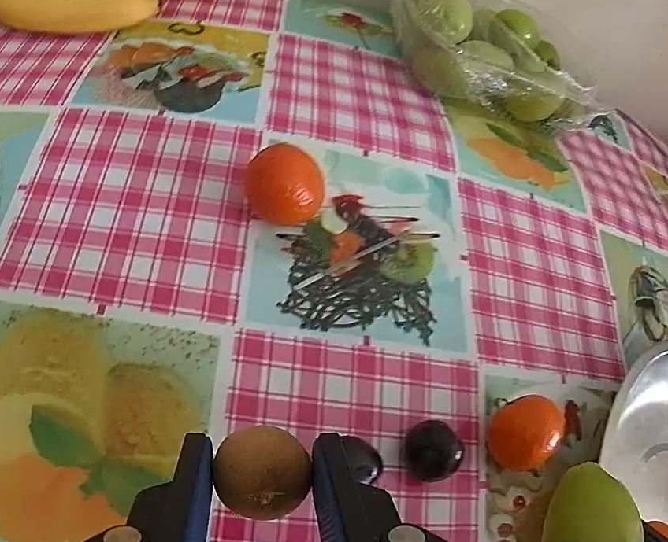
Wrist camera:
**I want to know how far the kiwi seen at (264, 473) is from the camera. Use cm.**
Depth: 10.7 centimeters.

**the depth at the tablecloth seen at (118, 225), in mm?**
I'd say 222 millimeters.

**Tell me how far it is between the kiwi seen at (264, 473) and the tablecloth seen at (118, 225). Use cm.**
Best guess: 16.2 centimeters.

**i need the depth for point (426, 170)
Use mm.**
297 millimeters or so.

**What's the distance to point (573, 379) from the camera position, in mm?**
It's roughly 254 millimeters from the lens.

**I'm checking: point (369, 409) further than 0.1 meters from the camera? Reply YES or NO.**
YES

